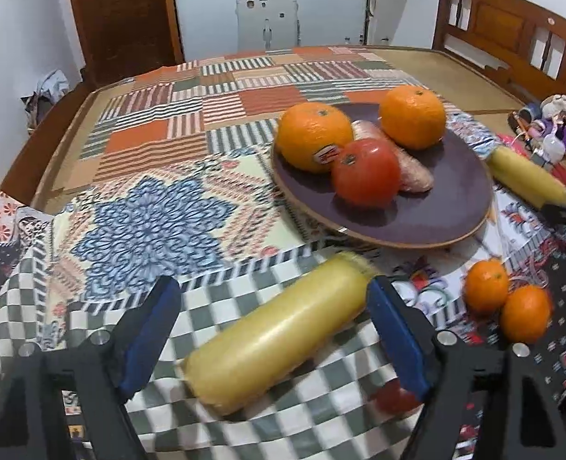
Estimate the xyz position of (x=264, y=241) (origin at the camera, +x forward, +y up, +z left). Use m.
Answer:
(0.200, -0.008, 0.013)

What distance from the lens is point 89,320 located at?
0.151 meters

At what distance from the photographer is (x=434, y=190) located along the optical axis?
0.702 feet

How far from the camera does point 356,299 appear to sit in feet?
0.449

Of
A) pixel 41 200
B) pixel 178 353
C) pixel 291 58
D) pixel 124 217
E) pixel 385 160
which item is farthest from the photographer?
pixel 291 58

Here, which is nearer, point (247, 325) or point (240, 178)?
point (247, 325)

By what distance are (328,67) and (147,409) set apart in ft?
3.630

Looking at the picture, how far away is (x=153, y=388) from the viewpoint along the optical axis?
12.7 centimetres

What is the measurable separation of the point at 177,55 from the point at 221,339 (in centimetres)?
208.3

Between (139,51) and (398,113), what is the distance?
2629 millimetres

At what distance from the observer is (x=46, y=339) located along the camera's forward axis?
0.466ft

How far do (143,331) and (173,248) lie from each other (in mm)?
126

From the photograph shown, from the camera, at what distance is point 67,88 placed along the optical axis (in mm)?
1191

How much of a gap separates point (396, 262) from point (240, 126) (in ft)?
1.871

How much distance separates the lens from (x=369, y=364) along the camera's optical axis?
0.456 ft

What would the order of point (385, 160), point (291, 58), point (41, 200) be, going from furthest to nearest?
1. point (291, 58)
2. point (41, 200)
3. point (385, 160)

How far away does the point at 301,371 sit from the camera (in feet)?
0.458

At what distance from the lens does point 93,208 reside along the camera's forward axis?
0.226 metres

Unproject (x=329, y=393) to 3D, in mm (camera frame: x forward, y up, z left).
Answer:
(130, -86, -24)

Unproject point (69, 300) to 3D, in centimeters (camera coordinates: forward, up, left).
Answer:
(15.8, -5.5, 15.2)

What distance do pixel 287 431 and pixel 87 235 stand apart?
21.1 cm

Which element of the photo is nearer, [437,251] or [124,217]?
[437,251]

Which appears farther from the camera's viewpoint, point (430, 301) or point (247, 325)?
point (430, 301)
